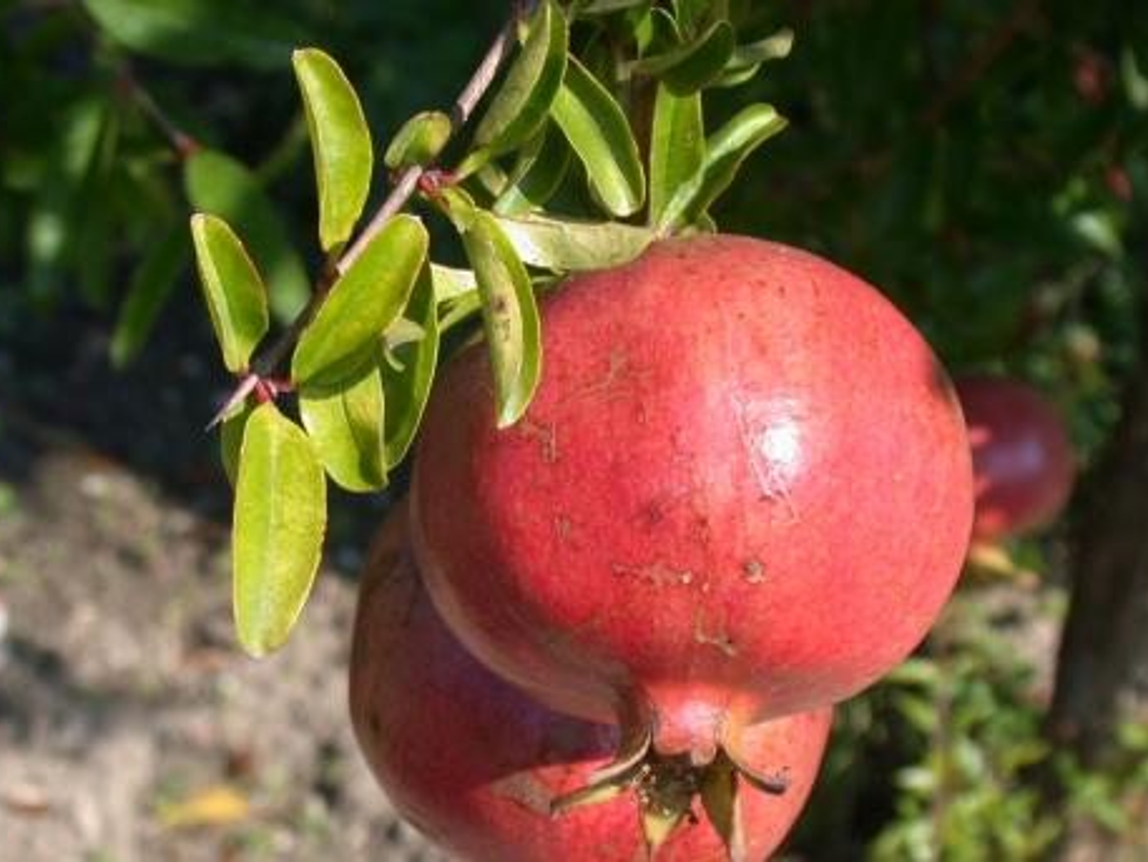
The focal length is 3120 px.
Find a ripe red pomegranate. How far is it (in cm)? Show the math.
Position in the image: (699, 498)
Edge pixels: (433, 594), (950, 403)
Span in the image = √((950 - 433)² + (594 - 403)²) = 551 px
Physical span ≈ 8.9 cm
Distance = focal length · physical span / span in the image = 3120 · 8.9 / 551 = 50.4 cm
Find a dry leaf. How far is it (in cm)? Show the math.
Position in the image: (207, 810)
Edge pixels: (159, 818), (247, 802)
Span in the image = √((247 - 159)² + (818 - 802)²) = 89 px
Physical span ≈ 4.4 cm
Distance = focal length · physical span / span in the image = 3120 · 4.4 / 89 = 154.2 cm
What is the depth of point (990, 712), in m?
1.313
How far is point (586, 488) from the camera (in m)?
0.497
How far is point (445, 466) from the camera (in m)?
0.518
